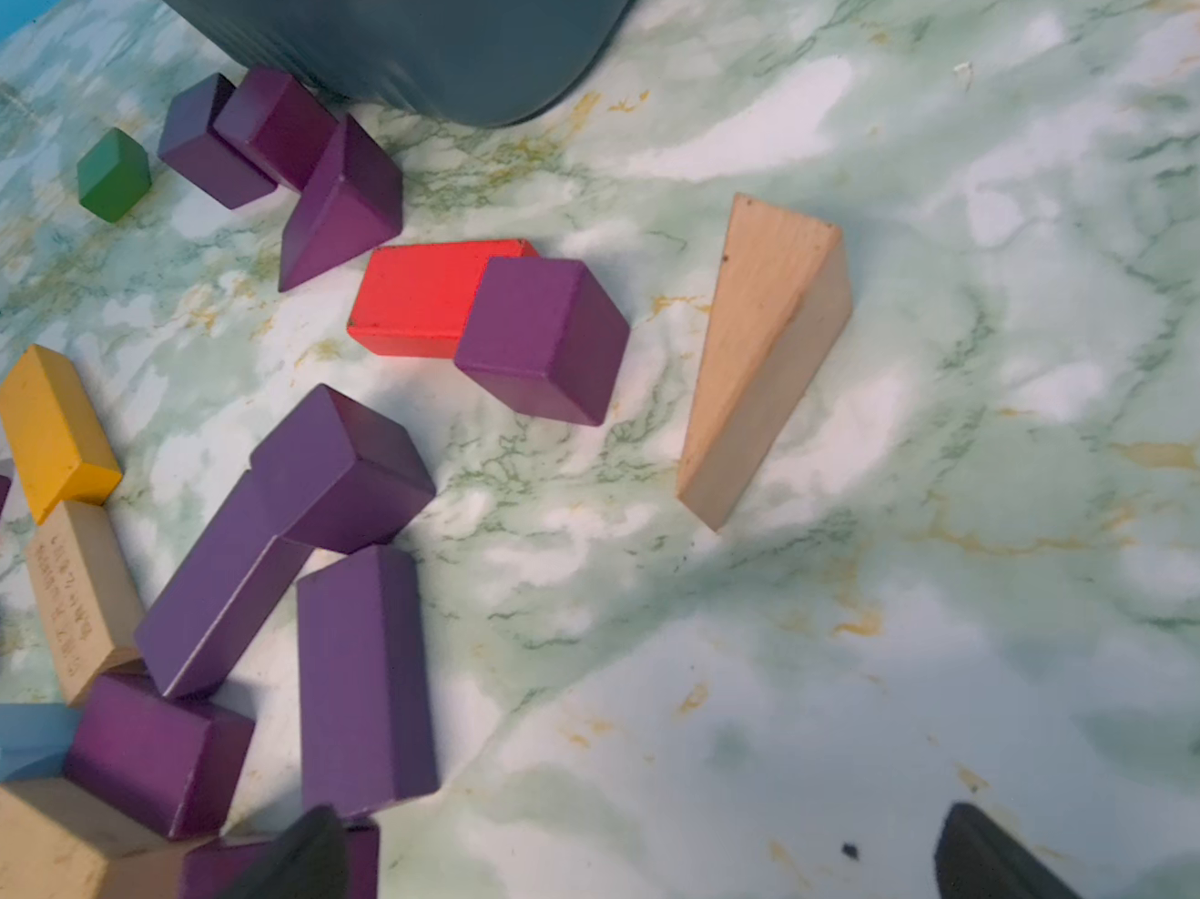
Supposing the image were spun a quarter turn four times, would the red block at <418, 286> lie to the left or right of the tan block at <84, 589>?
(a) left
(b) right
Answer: b
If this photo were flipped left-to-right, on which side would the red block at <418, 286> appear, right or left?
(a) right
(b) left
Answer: a
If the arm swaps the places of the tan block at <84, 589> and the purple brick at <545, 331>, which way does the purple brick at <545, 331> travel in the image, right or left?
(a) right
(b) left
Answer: b
